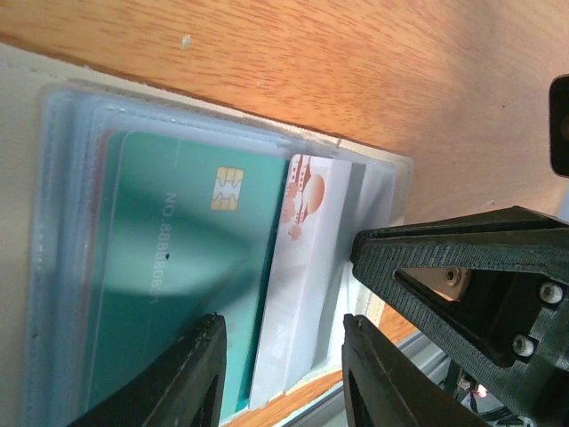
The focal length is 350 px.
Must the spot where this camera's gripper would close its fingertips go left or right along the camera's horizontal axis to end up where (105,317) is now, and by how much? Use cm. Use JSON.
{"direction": "left", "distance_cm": 4.1}

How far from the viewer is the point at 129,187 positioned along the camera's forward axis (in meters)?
0.07

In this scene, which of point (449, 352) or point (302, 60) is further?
point (449, 352)

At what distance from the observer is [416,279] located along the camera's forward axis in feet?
0.47

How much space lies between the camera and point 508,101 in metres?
0.24

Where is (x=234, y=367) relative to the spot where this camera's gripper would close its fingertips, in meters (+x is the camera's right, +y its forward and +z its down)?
(-0.016, 0.016, 0.017)

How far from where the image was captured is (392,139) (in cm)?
15.3

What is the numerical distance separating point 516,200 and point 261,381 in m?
0.32

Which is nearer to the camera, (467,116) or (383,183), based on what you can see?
(383,183)

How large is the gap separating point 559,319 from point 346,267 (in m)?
0.07

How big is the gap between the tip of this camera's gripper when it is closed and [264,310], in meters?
0.02

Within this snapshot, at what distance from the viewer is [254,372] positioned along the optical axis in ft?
0.39

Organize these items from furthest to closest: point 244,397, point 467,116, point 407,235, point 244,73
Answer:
point 467,116
point 407,235
point 244,397
point 244,73

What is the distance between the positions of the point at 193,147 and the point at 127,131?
0.049 feet

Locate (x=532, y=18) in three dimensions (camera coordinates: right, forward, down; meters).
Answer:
(0.166, 0.229, -0.128)

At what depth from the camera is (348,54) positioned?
120 millimetres

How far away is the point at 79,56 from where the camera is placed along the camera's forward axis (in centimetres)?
6.8

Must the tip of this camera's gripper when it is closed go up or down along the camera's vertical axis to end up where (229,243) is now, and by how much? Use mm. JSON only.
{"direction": "up", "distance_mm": 25}

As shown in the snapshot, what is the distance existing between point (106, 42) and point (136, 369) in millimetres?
76

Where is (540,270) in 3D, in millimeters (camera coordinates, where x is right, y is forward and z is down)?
(83, 111, 19)

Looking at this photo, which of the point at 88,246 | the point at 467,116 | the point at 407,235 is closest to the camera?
the point at 88,246

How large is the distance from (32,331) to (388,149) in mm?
138

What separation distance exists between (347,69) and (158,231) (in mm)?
85

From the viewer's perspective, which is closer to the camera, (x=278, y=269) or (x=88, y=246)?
(x=88, y=246)

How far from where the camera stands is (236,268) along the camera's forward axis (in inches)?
3.98

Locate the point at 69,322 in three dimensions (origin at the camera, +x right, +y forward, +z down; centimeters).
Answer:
(-4.6, 7.5, 2.4)

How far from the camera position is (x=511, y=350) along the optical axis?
12.3 centimetres
